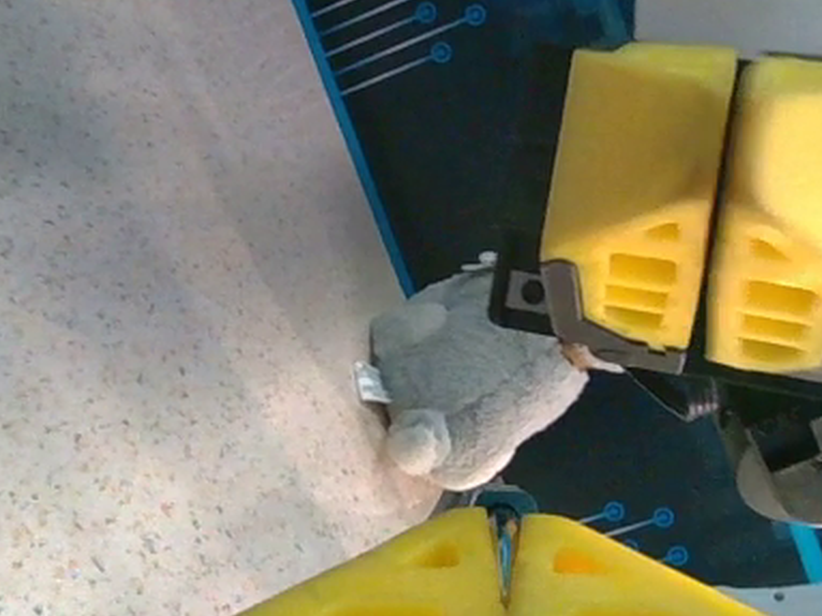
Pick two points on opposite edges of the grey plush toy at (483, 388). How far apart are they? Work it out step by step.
Actual size ~ 12.2 cm
Endpoints: (408, 300), (526, 439)
Apparent size = sqrt((526 - 408)**2 + (439 - 300)**2) = 182 px
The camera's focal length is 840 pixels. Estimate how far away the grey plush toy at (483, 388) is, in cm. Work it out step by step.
Depth = focal length * actual size / apparent size = 840 * 12.2 / 182 = 56.3 cm
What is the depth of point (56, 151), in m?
0.313
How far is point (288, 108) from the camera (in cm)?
57.4
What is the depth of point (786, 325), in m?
0.132
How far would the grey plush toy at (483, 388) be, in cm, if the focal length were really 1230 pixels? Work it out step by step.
Depth = focal length * actual size / apparent size = 1230 * 12.2 / 182 = 82.5 cm
